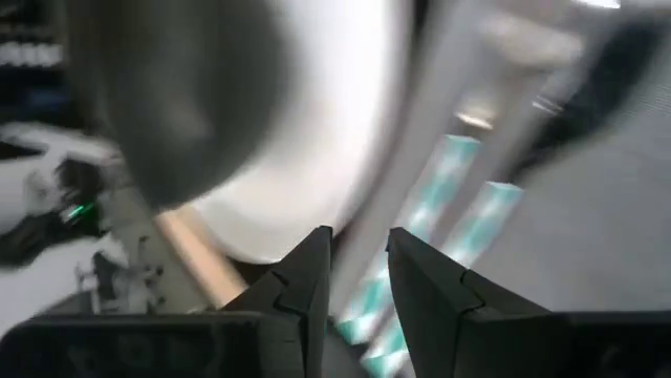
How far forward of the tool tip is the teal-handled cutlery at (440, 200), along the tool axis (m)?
0.028 meters
